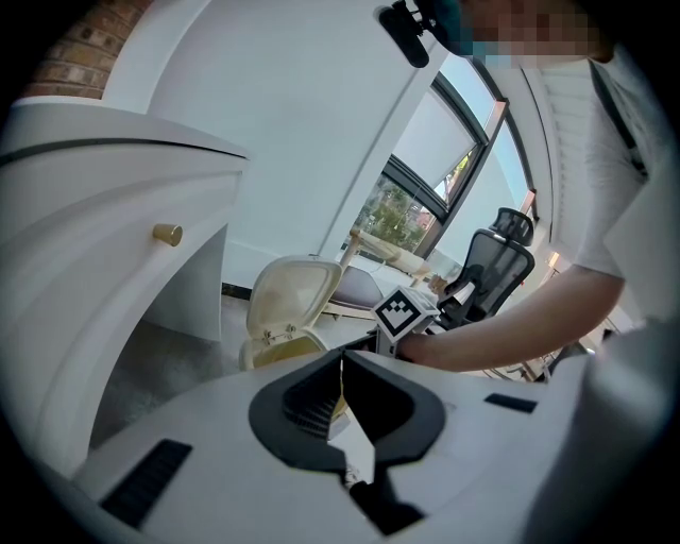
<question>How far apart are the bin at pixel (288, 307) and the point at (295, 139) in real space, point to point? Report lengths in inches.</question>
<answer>26.1 in</answer>
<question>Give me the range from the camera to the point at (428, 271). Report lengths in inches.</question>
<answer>20.8 in</answer>
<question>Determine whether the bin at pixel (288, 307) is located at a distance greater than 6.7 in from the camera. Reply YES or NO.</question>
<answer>YES</answer>
